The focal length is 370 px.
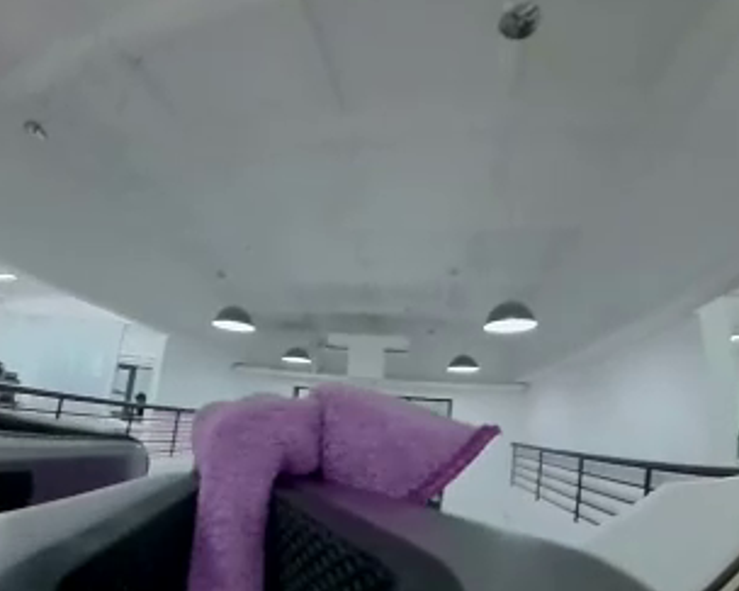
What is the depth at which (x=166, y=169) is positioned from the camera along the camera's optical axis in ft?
10.90

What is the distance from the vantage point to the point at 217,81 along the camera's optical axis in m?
2.44

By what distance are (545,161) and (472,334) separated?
429.1 cm

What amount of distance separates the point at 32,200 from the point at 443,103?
376.4cm

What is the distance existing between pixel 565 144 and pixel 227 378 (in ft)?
23.92

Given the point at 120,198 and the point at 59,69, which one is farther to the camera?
the point at 120,198

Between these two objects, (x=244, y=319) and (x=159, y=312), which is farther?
(x=159, y=312)

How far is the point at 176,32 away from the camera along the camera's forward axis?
1.88 meters

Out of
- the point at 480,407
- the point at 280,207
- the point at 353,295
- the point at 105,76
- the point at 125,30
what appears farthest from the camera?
the point at 480,407

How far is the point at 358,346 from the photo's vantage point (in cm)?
642.2

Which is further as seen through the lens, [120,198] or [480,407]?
[480,407]

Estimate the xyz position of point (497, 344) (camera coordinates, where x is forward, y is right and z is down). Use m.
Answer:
(7.292, 2.453, 0.911)

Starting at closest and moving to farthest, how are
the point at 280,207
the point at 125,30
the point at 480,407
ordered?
the point at 125,30 < the point at 280,207 < the point at 480,407

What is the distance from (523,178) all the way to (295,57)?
2.45m

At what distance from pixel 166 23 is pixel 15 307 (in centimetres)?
728.2

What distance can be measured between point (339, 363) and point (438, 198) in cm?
469.8

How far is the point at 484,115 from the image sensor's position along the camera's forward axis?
2958mm

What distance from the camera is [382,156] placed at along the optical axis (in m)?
3.42

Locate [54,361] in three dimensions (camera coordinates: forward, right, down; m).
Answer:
(4.979, -5.606, 1.288)

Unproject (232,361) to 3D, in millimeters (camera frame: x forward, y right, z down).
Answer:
(7774, -3009, 1512)

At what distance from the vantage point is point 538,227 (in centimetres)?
436.2

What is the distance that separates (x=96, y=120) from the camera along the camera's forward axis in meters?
2.53

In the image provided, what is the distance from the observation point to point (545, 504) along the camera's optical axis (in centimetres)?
526.9
